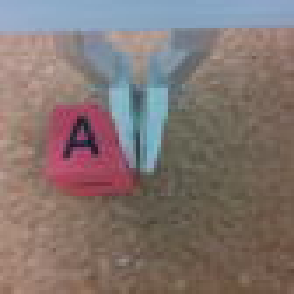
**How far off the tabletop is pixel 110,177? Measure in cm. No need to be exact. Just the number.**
3

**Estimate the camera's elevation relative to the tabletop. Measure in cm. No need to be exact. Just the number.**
19

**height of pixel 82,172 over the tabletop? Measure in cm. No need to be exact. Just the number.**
4

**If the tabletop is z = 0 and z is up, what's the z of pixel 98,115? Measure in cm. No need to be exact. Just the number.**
4

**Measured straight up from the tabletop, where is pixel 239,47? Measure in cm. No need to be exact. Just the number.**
0

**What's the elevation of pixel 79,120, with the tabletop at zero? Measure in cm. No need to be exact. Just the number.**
4

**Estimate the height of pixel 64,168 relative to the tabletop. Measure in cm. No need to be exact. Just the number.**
4

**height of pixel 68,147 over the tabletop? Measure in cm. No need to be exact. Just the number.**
4

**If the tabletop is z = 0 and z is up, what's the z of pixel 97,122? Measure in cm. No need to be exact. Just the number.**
4

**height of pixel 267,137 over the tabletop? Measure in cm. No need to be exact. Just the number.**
0

